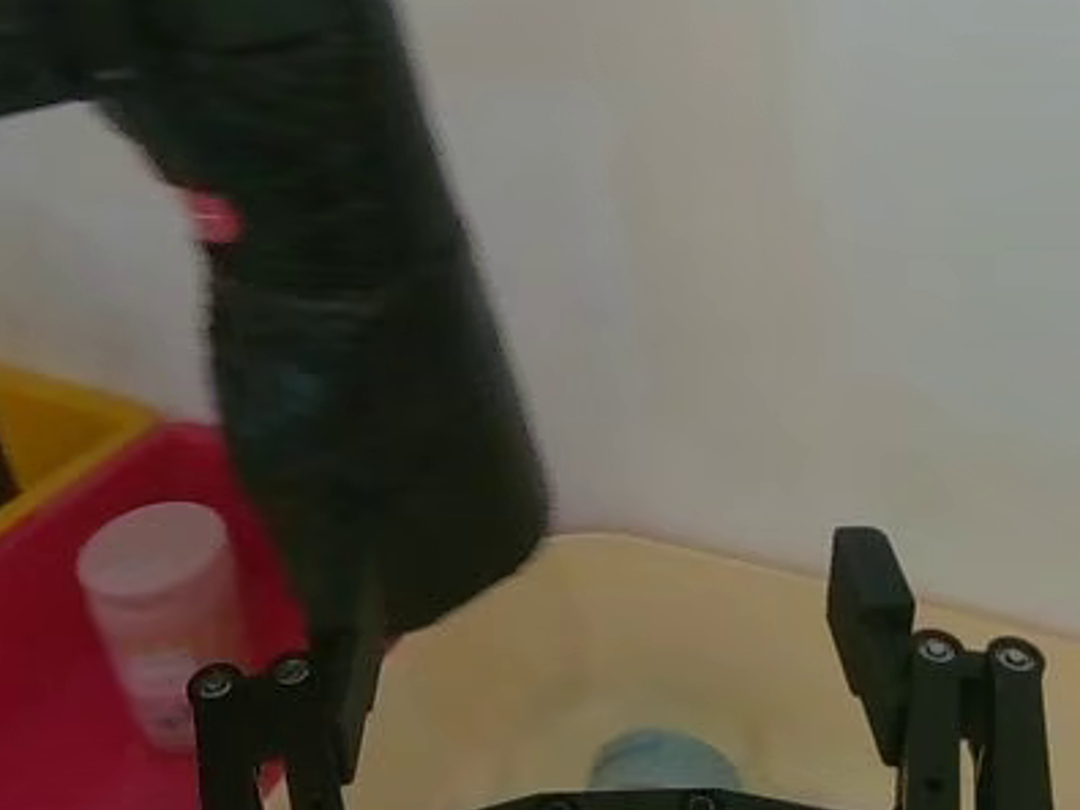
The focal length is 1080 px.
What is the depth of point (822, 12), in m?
0.28
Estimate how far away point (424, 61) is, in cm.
34.2
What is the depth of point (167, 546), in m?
0.37
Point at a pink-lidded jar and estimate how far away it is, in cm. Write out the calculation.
Position in the image: (156, 574)
Edge pixels: (108, 645), (238, 605)
Size in the image = √((238 − 108)² + (645 − 605)²) = 136 px
Actual size ≈ 4.4 cm
Distance from the camera = focal length × actual size ÷ size in the image = 1080 × 4.4 ÷ 136 = 34.9 cm
